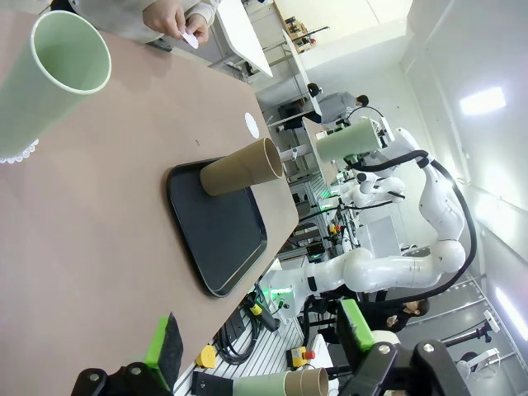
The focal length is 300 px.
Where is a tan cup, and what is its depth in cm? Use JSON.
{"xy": [256, 164], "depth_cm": 55.0}
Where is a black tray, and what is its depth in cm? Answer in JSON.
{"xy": [223, 228], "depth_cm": 64.3}
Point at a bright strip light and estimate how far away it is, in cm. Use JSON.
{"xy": [490, 99], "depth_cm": 233.4}
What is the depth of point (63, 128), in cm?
32.7
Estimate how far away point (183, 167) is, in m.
0.552
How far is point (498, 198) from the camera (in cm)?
269.3
